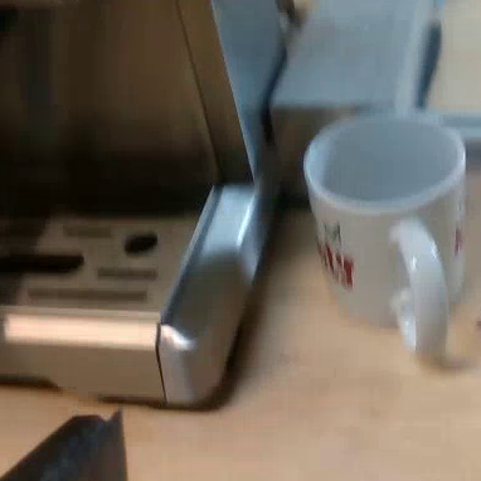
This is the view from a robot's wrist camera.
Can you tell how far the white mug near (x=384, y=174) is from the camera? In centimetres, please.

42.9 cm

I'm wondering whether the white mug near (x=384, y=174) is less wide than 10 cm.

Yep

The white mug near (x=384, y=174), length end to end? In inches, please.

4.5 in

